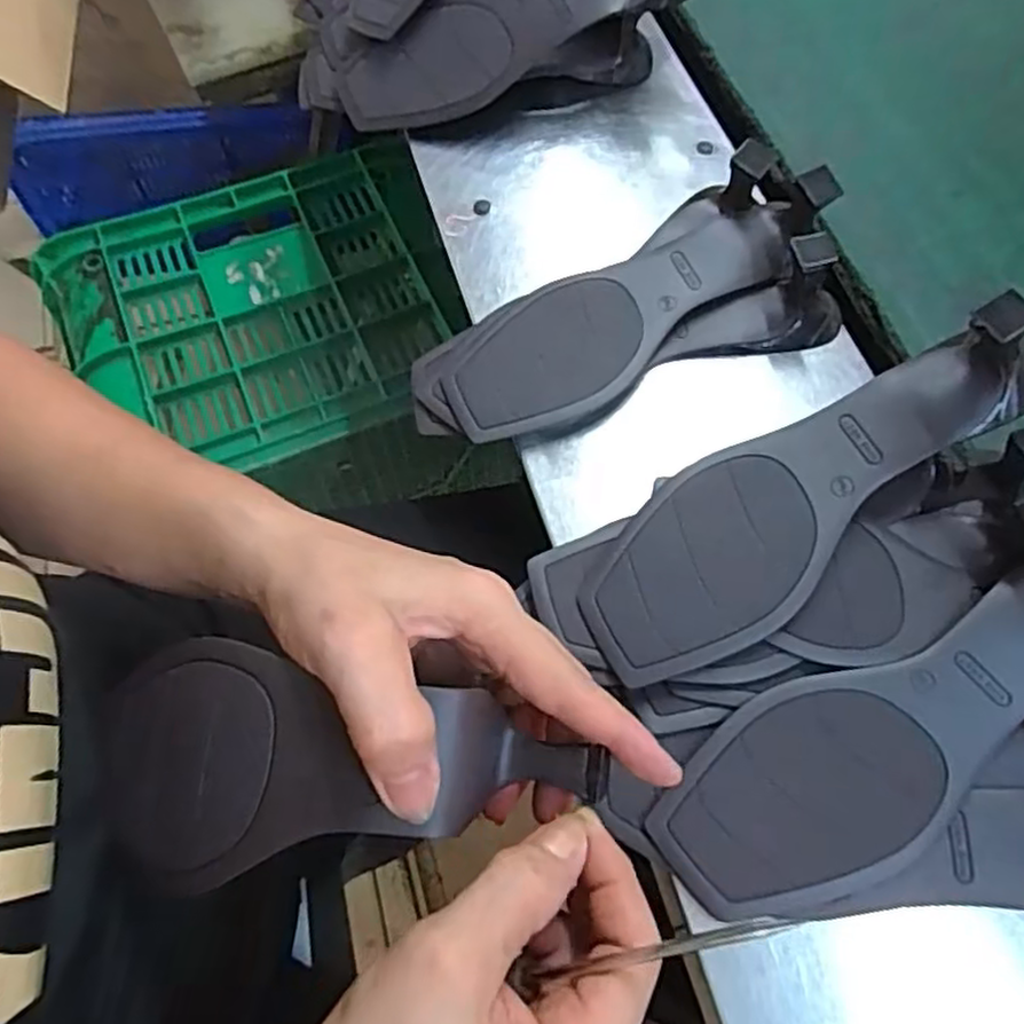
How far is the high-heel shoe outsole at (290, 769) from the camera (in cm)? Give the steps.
Edge pixels: (134, 865), (600, 753)
Physical span ≈ 15.7 cm
Span in pixels = √((600 − 134)² + (865 − 753)²) = 479 px
Focal length ≈ 790 px
Distance from the camera = focal length × physical span ÷ span in pixels = 790 × 15.7 ÷ 479 = 25.9 cm
